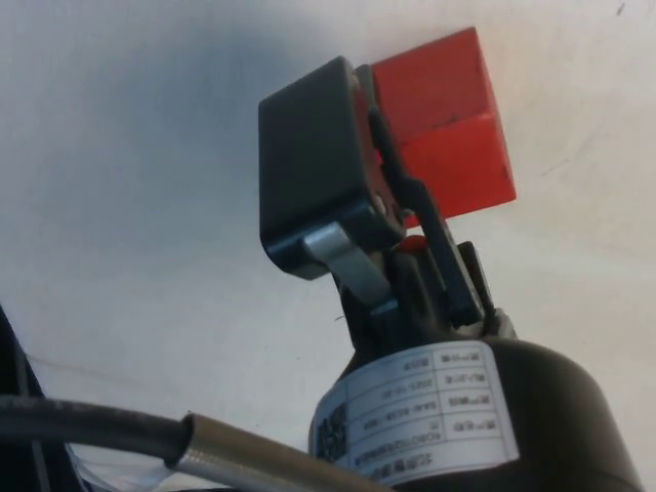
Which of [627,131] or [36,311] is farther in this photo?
[36,311]

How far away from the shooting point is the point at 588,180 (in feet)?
1.00

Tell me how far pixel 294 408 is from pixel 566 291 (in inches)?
10.10

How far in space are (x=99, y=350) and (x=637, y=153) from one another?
1.201ft

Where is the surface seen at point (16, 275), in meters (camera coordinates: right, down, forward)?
(-0.187, 0.011, 0.375)

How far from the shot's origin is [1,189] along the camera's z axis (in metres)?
0.31

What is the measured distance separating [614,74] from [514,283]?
15.4 centimetres

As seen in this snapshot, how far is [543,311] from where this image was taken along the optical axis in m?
0.41

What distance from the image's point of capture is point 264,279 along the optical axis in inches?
14.86

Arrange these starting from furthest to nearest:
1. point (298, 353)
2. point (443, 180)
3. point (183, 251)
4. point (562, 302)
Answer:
1. point (298, 353)
2. point (562, 302)
3. point (183, 251)
4. point (443, 180)

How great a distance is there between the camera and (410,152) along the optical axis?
223 millimetres

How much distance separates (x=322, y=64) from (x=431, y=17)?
1.79 inches

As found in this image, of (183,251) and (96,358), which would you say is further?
(96,358)

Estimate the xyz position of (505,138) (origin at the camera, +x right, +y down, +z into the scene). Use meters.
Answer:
(0.080, -0.054, 0.284)

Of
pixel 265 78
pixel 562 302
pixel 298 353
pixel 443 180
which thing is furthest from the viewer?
pixel 298 353

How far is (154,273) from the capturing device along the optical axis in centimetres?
37.2

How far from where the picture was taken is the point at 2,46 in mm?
245

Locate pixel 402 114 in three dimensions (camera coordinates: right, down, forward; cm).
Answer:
(2.6, -5.2, 22.8)

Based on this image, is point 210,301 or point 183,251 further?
point 210,301

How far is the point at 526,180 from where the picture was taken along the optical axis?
306 mm

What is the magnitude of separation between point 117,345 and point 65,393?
0.10 m

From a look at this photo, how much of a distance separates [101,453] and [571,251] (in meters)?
0.50

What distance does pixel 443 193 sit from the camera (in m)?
0.24
